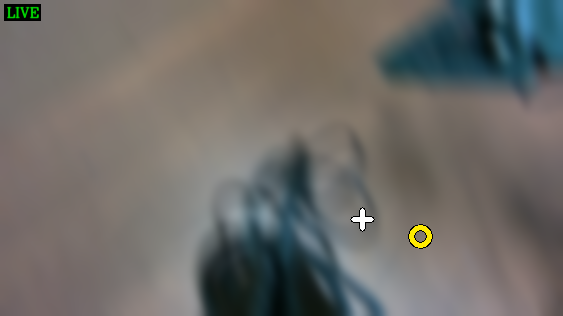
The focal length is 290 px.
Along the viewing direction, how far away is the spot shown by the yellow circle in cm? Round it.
around 37 cm
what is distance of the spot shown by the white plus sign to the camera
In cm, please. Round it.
around 38 cm
